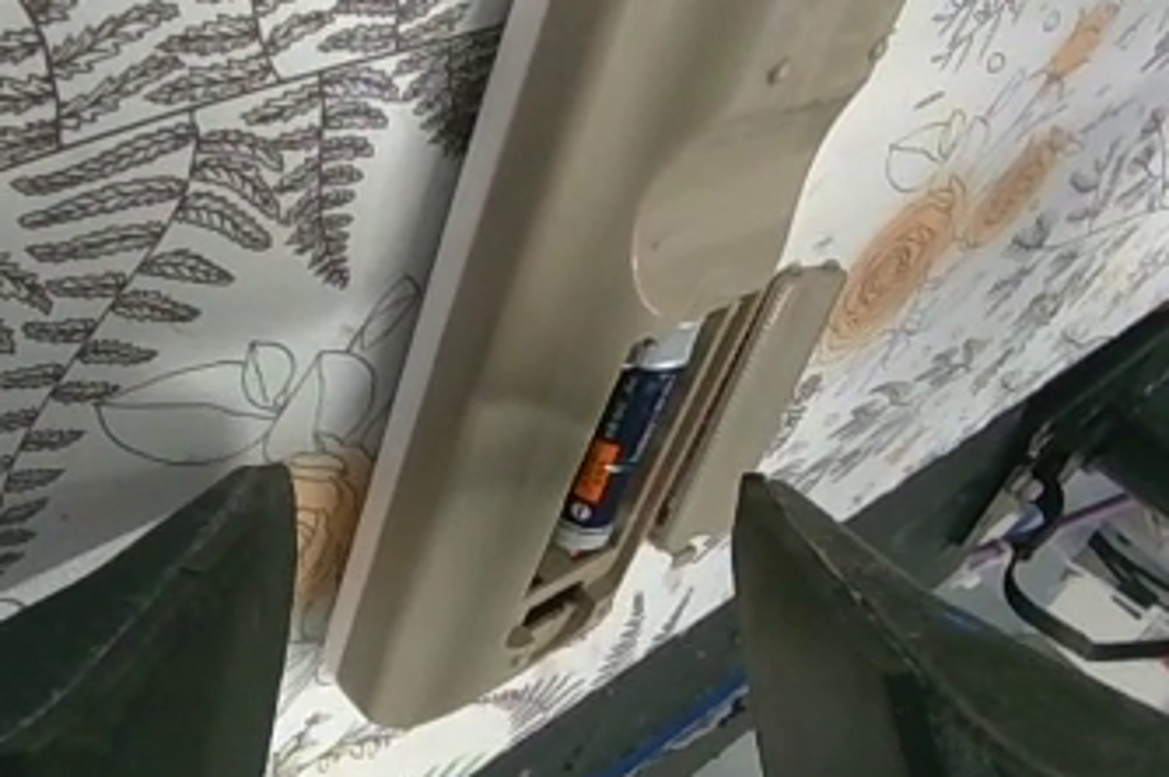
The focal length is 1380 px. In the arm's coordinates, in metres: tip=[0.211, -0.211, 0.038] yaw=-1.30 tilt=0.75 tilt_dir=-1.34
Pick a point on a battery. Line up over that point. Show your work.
Battery: at (659, 362)
Spot straight below the gripper: (494, 486)
Gap right in the image ≈ 0.024 m
Gap up in the image ≈ 0.004 m
Image right, in the arm's axes = (cos(yaw), sin(yaw)) = (cos(-1.30), sin(-1.30)) = (0.267, -0.964)
Image up, in the arm's axes = (-sin(yaw), cos(yaw)) = (0.964, 0.267)
Move = gap right × image right + gap up × image up = 0.024 × (0.267, -0.964) + 0.004 × (0.964, 0.267) = (0.010, -0.022) m
Target = tip + move = (0.211, -0.211) + (0.010, -0.022) = (0.221, -0.233) m
Distance to move = √(0.010² + (-0.022)²) = 0.024 m
Lined up before the move (within 0.02 m)? 0.024 ≥ 0.02, so no
